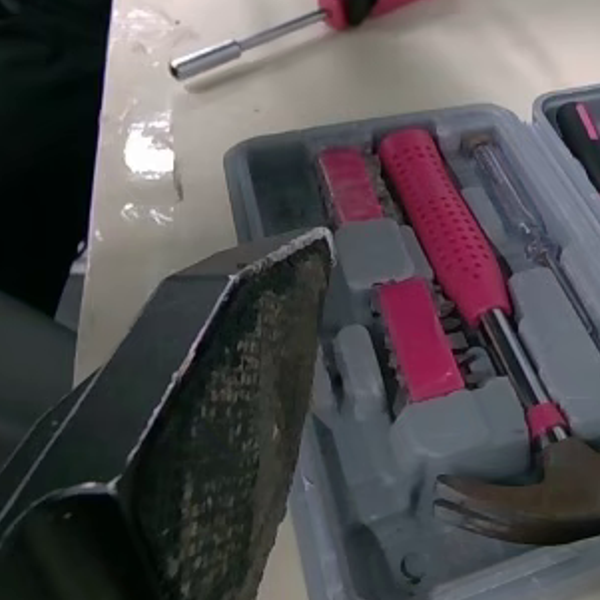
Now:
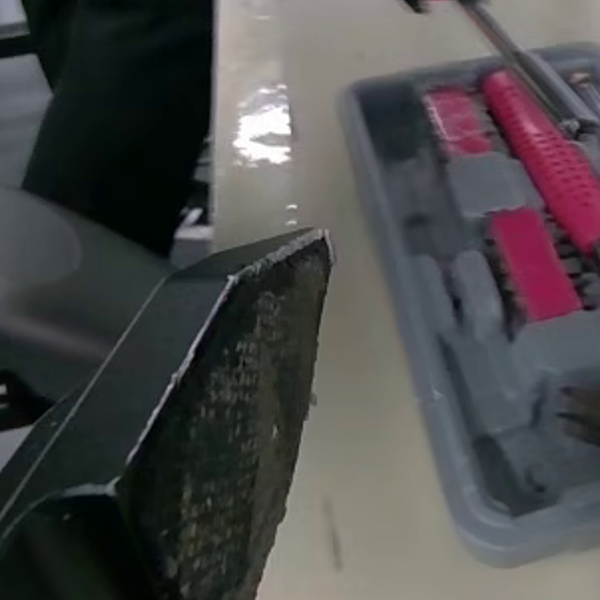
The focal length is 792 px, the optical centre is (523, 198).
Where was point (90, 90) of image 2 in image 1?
out of view
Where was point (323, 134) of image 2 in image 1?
[209, 193]
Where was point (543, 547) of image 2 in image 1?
out of view
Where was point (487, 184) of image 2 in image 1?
[376, 252]
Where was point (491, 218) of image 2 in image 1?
[378, 289]
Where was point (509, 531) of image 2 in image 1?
out of view
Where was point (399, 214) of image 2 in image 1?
hidden
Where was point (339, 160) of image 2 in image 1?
[226, 221]
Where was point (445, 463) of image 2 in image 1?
[313, 558]
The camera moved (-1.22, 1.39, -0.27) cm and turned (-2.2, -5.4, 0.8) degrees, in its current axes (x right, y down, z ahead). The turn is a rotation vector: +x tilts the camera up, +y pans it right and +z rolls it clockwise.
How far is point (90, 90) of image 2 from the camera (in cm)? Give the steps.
Same point in image 1: out of view, so can't triangulate
Estimated depth ≈ 81.8 cm
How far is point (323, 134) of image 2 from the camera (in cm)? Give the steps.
Same point in image 1: (209, 193)
Lens distortion: small
Corrected for the turn = (209, 193) rotated by (2.2, 5.4, -0.8) degrees = (292, 167)
Parallax in y = 167 - 134 = 33 px
Pixels from centre = 167 - 198 = -31 px
Depth = (focal length × move down - pixels from centre × move ahead) / parallax = (792 × 1.39 - (-31) × (-0.27)) / 33 = (1100.88 - 8.37) / 33 = 1092.51 / 33 = 33.1 cm
